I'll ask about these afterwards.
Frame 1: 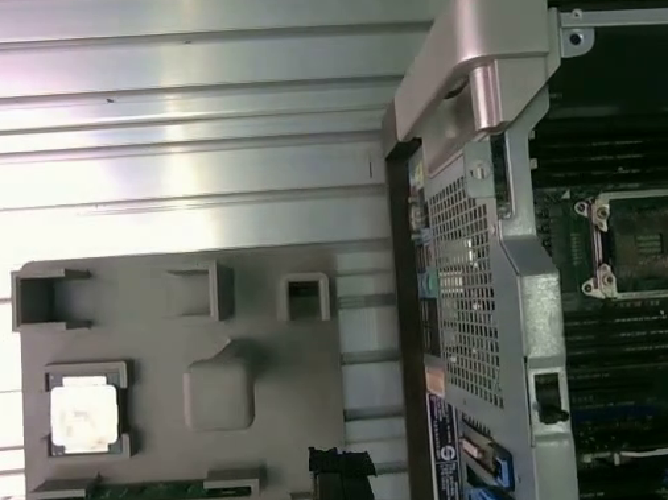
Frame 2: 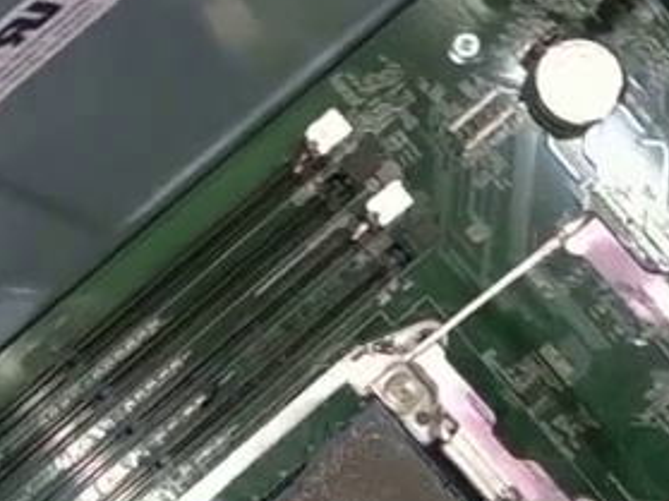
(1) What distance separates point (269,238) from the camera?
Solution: 223 mm
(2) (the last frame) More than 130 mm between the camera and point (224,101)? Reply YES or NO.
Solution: YES
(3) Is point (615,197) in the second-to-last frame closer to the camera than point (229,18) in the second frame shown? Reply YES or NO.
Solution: NO
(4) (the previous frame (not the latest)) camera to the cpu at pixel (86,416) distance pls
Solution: 327 mm
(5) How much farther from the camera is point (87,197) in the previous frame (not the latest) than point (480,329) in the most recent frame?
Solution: 135 mm
